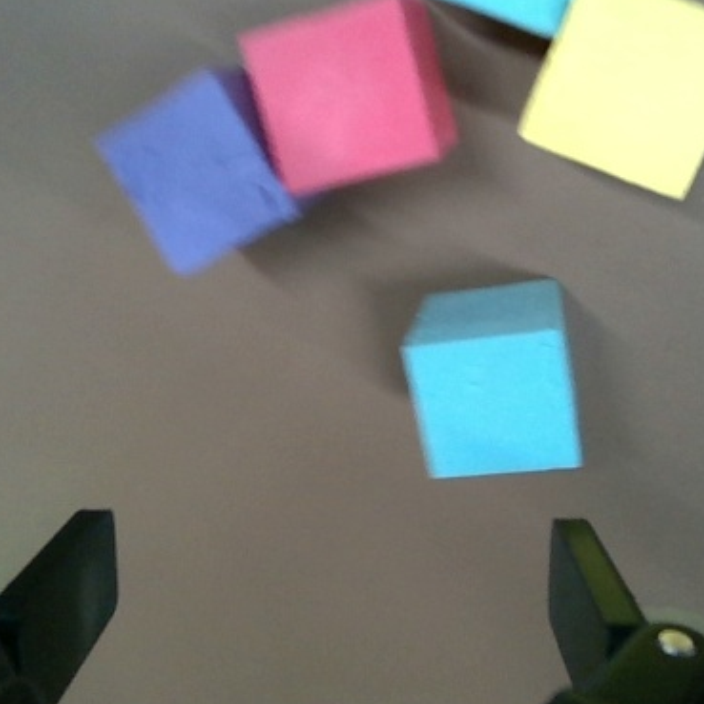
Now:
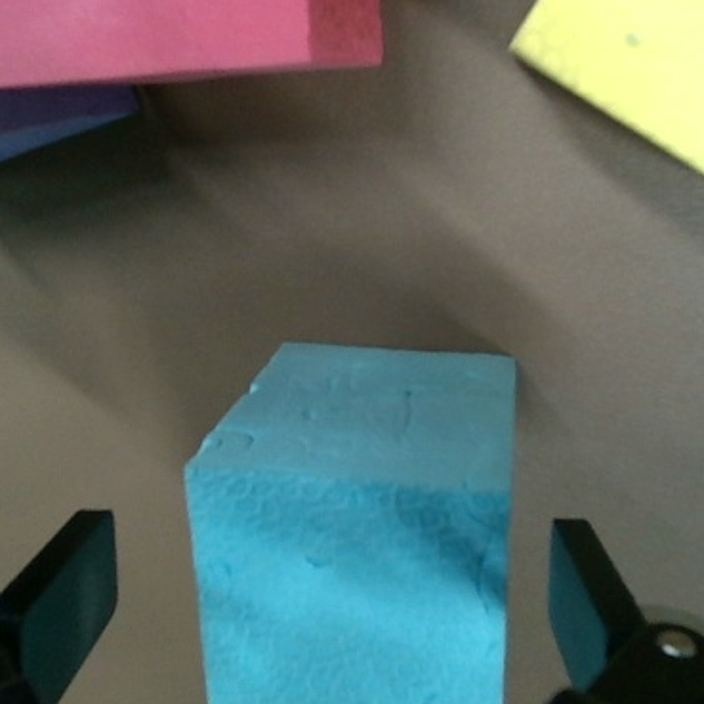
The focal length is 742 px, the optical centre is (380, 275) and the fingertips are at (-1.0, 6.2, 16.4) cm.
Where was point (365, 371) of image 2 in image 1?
[475, 298]
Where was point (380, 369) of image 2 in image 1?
[483, 296]
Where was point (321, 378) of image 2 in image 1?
[454, 305]
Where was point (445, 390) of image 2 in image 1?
[520, 299]
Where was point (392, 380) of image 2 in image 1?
[491, 299]
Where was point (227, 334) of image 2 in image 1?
[396, 295]
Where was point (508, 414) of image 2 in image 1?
[552, 301]
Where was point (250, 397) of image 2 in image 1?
[422, 319]
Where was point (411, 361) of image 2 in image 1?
[499, 290]
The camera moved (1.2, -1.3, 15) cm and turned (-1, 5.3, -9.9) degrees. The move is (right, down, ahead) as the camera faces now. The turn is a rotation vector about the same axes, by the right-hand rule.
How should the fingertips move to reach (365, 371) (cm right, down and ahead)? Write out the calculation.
Same point in image 1: (475, 298)
Lens distortion: small
Corrected for the turn = (475, 298) rotated by (1, -5.3, 9.9) degrees = (402, 295)
Parallax in y = 295 - 371 = -76 px
Pixels from centre = 295 - 275 = 20 px
Depth = (focal length * move down - pixels from centre * move ahead) / parallax = (742 * (-1.3) - 20 * 15) / (-76) = (-964.6 - 300) / (-76) = -1264.6 / (-76) = 16.6 cm
Right of the camera = (x - centre x) * depth / focal length = (365 - 380) * 16.6 / 742 = -0.3 cm
Down from the camera = (y - centre y) * depth / focal length = (371 - 275) * 16.6 / 742 = 2.1 cm
Offset = (right, down, depth) - fingertips = (-0.3, 2.1, 16.6) - (-1.0, 6.2, 16.4) = (0.7, -4.1, 0.2) cm
Between the fingers? no
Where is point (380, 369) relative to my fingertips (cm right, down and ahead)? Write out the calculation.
Same point in image 1: (483, 296)
Lens distortion: small
Corrected for the turn = (483, 296) rotated by (1, -5.3, 9.9) degrees = (410, 294)
Parallax in y = 294 - 369 = -75 px
Pixels from centre = 294 - 275 = 19 px
Depth = (focal length * move down - pixels from centre * move ahead) / parallax = (742 * (-1.3) - 19 * 15) / (-75) = (-964.6 - 285) / (-75) = -1249.6 / (-75) = 16.7 cm
Right of the camera = (x - centre x) * depth / focal length = (380 - 380) * 16.7 / 742 = 0.0 cm
Down from the camera = (y - centre y) * depth / focal length = (369 - 275) * 16.7 / 742 = 2.1 cm
Offset = (right, down, depth) - fingertips = (0.0, 2.1, 16.7) - (-1.0, 6.2, 16.4) = (1.0, -4.1, 0.3) cm
Between the fingers? no
